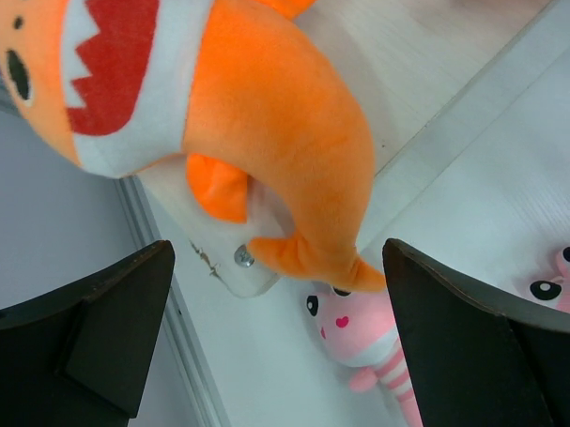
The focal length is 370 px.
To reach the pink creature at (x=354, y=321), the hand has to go right.
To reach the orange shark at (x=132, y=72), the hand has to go left.
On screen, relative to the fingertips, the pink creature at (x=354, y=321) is lower.
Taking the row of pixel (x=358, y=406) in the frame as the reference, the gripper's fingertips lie above it.
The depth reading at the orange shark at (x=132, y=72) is 5.6 inches.
